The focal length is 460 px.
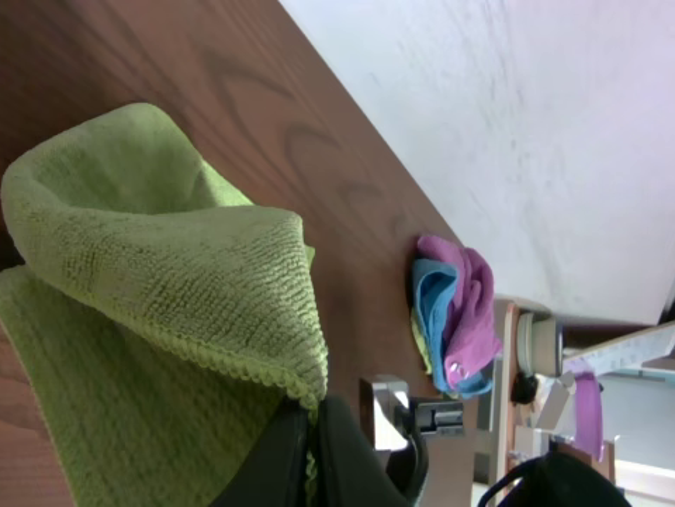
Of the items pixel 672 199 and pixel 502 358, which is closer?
pixel 672 199

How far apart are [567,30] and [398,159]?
241 millimetres

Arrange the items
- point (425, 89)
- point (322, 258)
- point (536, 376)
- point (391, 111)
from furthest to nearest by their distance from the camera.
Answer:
point (536, 376), point (391, 111), point (425, 89), point (322, 258)

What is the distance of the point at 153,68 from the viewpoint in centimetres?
27.3

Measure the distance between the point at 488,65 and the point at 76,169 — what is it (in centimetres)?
41.5

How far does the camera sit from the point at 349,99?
0.498 m

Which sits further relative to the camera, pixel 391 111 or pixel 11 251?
pixel 391 111

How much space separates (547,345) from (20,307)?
1.415m

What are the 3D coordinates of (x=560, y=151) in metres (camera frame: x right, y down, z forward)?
(0.291, -0.134, 0.617)

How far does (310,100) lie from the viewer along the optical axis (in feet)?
1.408

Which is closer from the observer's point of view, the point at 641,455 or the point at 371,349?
the point at 371,349

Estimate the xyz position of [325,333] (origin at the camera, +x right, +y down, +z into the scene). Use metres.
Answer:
(-0.013, 0.077, 0.447)

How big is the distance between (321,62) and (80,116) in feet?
0.884

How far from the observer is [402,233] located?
62.6 centimetres

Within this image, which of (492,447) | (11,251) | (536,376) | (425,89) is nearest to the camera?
(11,251)

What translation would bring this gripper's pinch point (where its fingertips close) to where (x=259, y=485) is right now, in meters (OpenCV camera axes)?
(-0.003, -0.004, -0.037)

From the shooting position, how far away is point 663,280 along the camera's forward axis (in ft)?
3.441

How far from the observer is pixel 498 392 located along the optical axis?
4.122 feet

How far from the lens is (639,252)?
36.06 inches

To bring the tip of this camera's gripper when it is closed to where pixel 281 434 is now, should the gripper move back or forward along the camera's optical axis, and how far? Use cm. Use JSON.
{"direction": "back", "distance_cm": 2.2}

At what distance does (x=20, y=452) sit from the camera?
0.204 m

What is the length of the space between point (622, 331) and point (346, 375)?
1.388 m

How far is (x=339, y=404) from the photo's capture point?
0.085m

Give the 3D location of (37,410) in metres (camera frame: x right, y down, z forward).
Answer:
(-0.146, 0.076, 0.211)

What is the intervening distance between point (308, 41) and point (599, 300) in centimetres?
112.5

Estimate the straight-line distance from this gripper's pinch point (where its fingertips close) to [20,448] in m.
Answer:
0.189

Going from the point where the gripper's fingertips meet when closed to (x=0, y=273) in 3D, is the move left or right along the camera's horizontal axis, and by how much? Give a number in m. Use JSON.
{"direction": "left", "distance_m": 0.144}
